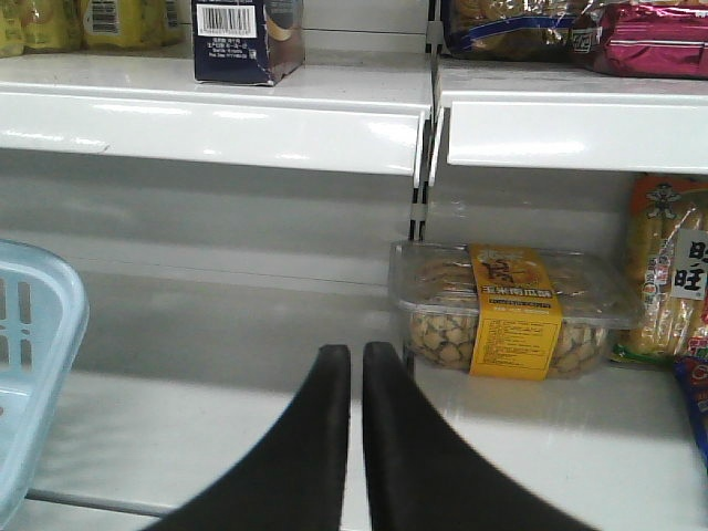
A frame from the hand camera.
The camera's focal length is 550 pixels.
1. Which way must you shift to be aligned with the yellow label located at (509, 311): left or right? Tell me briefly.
Looks like right.
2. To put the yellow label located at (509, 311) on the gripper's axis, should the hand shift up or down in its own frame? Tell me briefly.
Move down.
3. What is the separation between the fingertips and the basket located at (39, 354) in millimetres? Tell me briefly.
Something like 337 millimeters.
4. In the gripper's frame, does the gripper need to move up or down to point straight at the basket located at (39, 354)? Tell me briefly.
The gripper should go down.
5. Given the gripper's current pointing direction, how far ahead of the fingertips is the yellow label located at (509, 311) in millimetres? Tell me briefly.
I'd say 339 millimeters.
